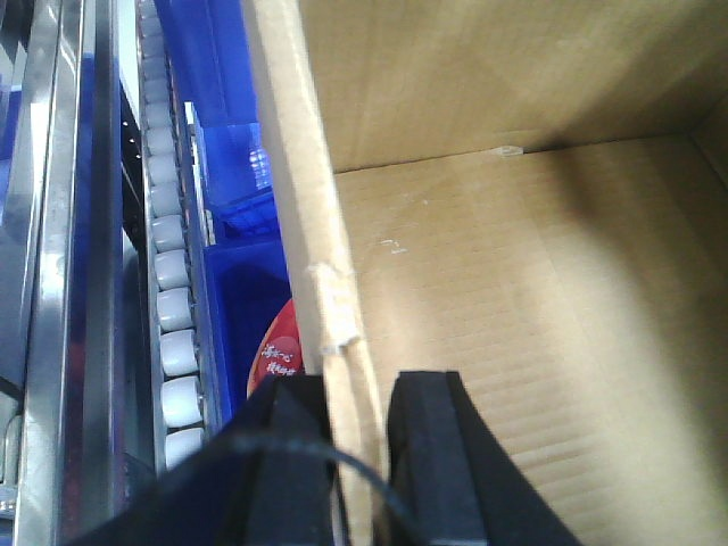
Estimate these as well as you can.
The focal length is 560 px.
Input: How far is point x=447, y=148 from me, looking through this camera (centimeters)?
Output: 35 centimeters
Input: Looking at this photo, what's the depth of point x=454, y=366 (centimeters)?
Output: 30 centimeters
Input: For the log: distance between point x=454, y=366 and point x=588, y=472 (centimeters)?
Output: 8 centimeters
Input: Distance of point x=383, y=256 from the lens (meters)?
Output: 0.33 meters
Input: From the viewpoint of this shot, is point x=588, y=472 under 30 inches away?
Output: Yes
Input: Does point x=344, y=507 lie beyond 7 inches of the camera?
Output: No
